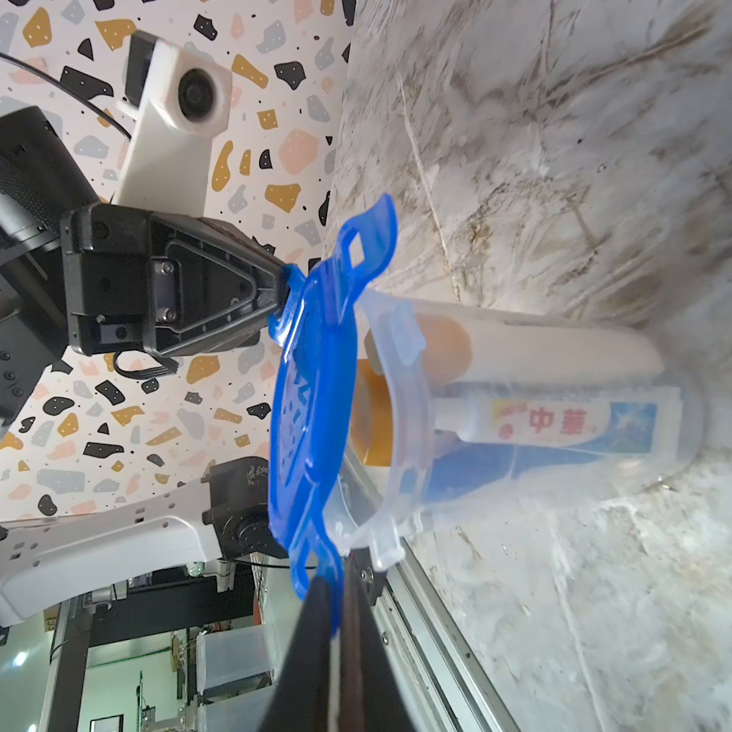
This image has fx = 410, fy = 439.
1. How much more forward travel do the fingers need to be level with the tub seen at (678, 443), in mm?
70
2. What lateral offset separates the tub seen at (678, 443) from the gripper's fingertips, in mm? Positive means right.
134
